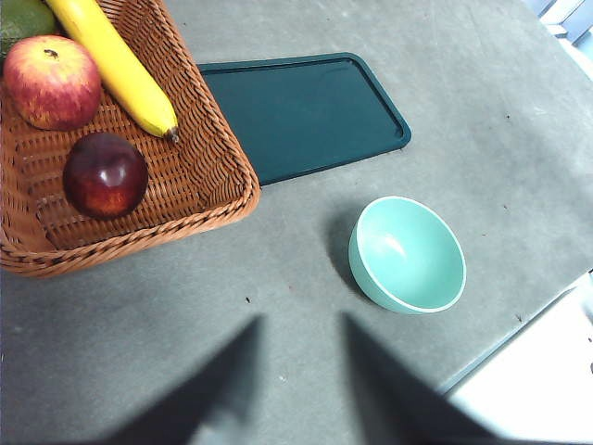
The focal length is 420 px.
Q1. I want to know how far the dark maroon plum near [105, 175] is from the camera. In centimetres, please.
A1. 30.6 cm

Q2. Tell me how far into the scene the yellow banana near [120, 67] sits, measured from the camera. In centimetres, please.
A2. 38.0 cm

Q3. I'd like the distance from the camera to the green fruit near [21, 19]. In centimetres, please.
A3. 34.9 cm

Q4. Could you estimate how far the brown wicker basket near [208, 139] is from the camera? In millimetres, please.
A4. 385 mm

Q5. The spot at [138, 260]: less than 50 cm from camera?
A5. Yes

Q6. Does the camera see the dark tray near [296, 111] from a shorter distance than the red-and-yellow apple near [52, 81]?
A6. No

